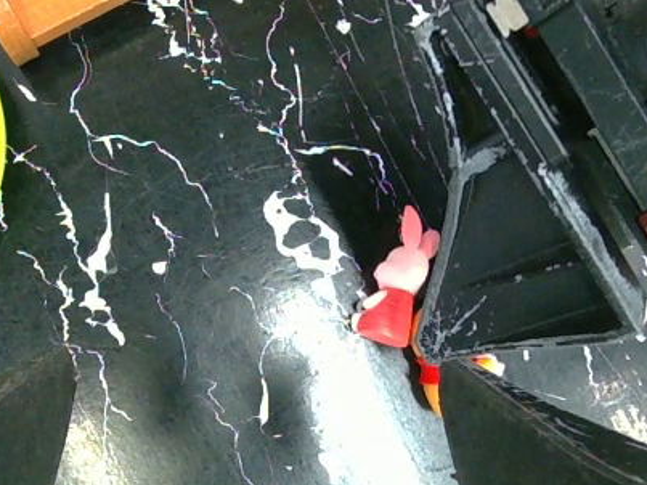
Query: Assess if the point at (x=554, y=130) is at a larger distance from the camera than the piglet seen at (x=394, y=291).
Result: Nope
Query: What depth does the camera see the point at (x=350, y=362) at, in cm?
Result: 26.8 cm
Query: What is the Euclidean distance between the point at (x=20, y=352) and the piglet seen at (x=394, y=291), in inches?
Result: 6.1 in
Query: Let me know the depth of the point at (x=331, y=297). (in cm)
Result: 27.1 cm
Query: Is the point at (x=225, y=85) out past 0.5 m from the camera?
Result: Nope
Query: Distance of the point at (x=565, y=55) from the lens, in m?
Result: 0.158 m
